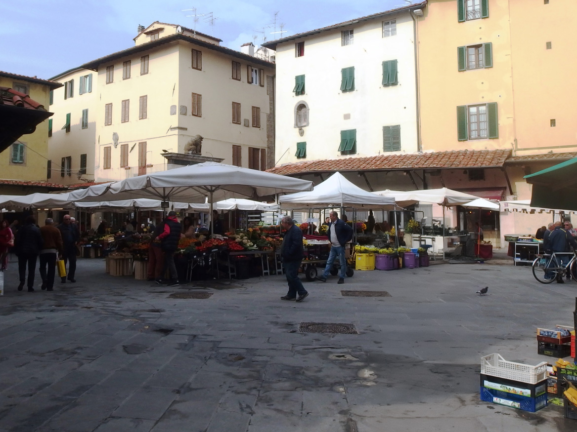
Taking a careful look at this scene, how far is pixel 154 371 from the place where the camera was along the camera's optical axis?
189 inches

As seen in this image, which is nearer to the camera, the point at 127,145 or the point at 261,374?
the point at 261,374

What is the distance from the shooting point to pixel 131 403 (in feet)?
13.1

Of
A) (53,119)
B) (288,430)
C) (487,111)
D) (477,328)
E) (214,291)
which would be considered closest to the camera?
(288,430)

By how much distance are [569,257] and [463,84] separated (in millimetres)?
13702

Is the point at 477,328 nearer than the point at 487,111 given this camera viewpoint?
Yes

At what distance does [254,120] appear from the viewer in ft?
110

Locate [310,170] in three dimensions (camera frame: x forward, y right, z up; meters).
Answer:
(24.90, 1.08, 2.24)

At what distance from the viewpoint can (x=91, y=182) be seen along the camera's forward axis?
32374mm

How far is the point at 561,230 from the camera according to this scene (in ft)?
37.0

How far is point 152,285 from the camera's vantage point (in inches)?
438

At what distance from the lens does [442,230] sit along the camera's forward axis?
61.5 feet

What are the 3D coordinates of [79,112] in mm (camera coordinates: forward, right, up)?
(35968, -14561, 7255)

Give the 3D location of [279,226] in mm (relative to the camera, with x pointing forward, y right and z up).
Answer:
(16129, -293, -346)

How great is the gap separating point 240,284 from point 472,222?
602 inches

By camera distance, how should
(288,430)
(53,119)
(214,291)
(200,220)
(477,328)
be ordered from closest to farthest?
(288,430) < (477,328) < (214,291) < (200,220) < (53,119)

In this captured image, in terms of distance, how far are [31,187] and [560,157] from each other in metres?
28.2

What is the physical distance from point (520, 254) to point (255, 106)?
2184cm

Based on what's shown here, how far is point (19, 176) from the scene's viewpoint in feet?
101

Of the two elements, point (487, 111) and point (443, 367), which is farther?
point (487, 111)

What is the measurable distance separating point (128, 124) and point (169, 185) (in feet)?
74.9

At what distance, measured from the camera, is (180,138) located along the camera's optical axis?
2898 cm

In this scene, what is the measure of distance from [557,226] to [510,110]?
11308 mm
